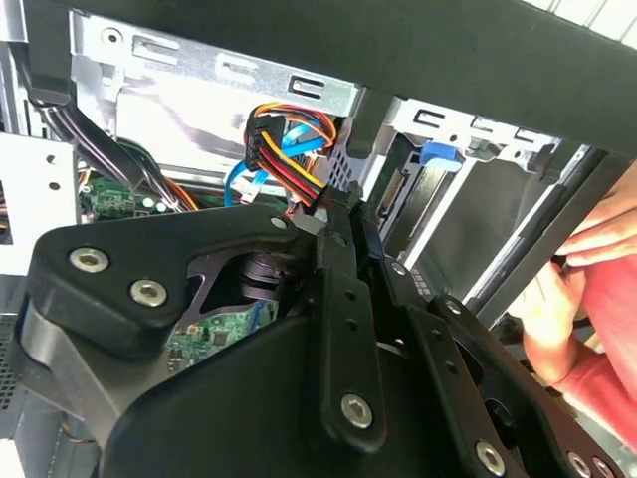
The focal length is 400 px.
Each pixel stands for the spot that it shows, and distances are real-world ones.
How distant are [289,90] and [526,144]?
101 millimetres

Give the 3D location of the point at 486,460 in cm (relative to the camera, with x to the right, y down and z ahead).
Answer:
(2.9, 3.8, 6.6)

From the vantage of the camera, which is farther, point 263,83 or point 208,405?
point 263,83

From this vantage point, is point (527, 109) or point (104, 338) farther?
point (527, 109)

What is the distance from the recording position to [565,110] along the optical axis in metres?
0.147

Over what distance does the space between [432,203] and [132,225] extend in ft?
0.480

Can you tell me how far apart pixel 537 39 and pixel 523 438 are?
0.120 m

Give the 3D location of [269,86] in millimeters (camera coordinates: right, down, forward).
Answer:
(-15, -47, 122)

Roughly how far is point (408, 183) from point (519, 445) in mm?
116

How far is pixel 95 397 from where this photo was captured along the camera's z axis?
65 mm

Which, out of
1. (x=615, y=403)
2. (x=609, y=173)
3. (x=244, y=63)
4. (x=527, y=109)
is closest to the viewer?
(x=244, y=63)

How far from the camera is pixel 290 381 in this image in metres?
0.074

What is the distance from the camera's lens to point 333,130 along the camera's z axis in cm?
21.8

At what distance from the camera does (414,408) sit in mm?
80

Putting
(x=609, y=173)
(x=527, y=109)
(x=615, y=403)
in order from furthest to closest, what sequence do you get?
(x=615, y=403) > (x=609, y=173) > (x=527, y=109)

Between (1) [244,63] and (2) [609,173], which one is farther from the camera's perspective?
(2) [609,173]

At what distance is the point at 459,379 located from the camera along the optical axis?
8.3 centimetres

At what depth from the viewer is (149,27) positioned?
0.101 meters

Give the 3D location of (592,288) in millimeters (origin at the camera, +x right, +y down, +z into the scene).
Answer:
(442, 84, 625)

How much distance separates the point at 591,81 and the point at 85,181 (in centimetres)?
29.5

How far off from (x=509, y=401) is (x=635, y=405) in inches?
27.88

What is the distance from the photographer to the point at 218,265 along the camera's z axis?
3.93 inches

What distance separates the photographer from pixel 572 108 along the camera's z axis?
14.7 cm
